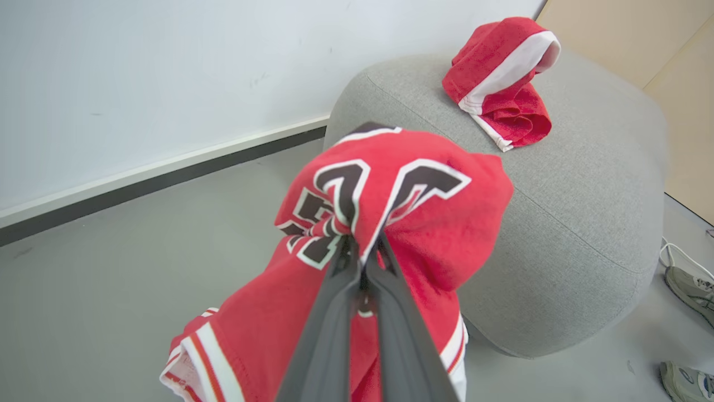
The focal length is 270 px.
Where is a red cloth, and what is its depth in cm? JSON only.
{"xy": [509, 52], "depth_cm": 34.2}
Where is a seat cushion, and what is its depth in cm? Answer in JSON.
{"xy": [564, 278], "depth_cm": 33.8}
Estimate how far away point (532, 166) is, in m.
0.365
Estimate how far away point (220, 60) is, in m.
0.500
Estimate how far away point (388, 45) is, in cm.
77.8
